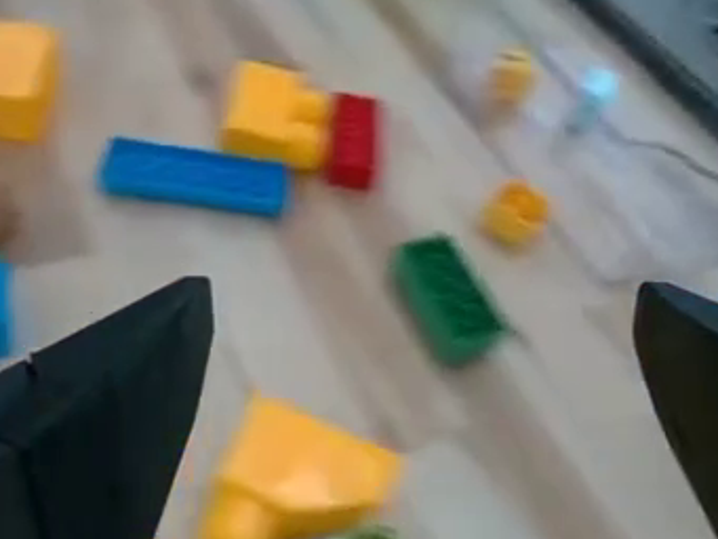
In this gripper-camera view, which is farther from the fingertips: the small green block at (449, 302) or the red block at (354, 137)?

red block

with the yellow block at (308, 478) stationary, does the gripper need to move left to line up with it? (Y/N)

Y.

Which is it for the yellow block at (308, 478) to reach the red block at (354, 137): farther from the camera, or closer to it?

farther

